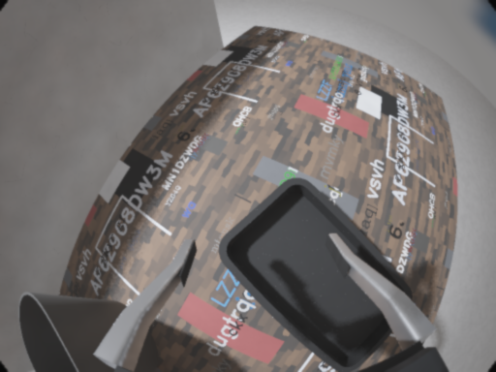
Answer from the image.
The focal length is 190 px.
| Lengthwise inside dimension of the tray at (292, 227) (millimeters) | 213 |
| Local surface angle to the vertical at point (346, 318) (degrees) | 90 |
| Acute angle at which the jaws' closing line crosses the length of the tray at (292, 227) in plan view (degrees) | 50 |
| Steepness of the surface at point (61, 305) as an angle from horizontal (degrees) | 86 |
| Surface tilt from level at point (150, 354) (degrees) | 81 |
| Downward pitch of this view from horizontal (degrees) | 68 |
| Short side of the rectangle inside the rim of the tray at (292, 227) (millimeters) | 112 |
